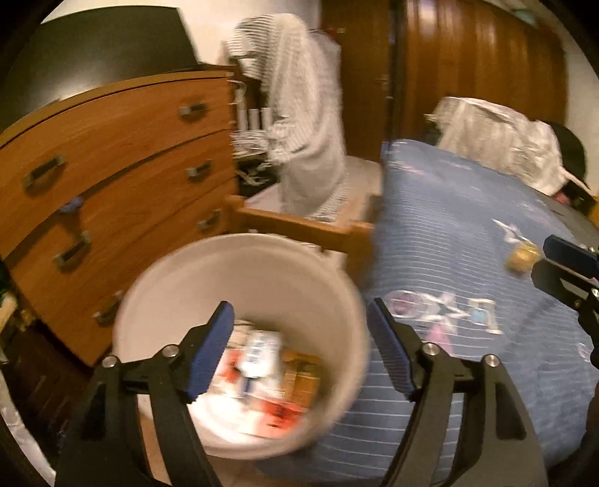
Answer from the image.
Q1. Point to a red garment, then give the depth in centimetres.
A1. This image doesn't seem to have a red garment in it.

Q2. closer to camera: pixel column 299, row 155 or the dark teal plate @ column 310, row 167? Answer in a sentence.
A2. I can't answer that: there isn't a dark teal plate in the photo.

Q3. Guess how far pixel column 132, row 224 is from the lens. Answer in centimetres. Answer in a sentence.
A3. It's about 44.4 cm away.

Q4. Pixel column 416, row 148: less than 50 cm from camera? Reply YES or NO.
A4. NO

